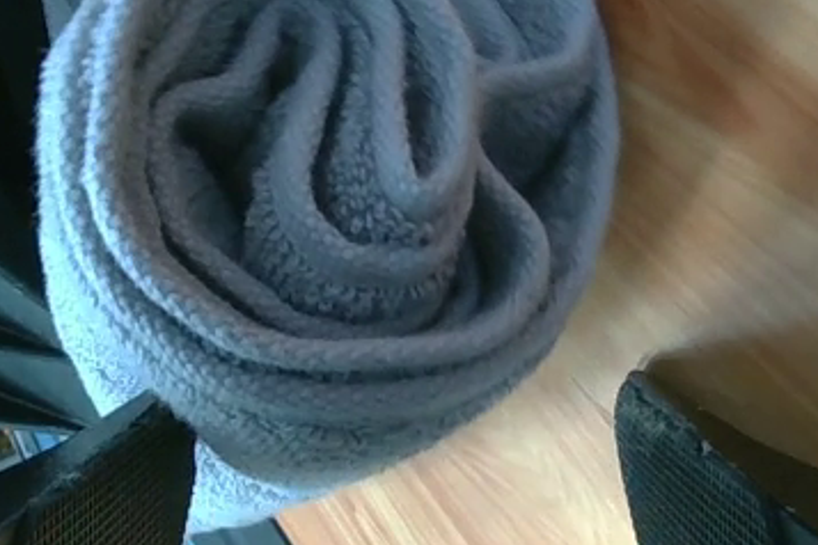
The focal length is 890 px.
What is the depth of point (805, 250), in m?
0.113
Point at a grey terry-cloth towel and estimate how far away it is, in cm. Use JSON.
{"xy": [331, 129], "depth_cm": 11.6}
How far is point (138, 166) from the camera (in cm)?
11.2
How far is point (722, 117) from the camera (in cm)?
11.6
